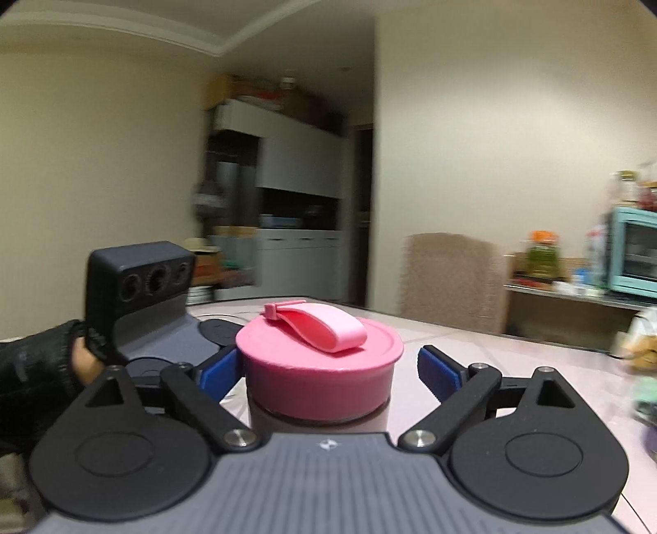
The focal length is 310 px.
Q: Say the depth of the surface at (320, 333). Report lengths in mm. Number only.
A: 127
Q: Where in the image can you see any cap? It may not be in the frame, in which case answer "n/a".
A: (320, 370)
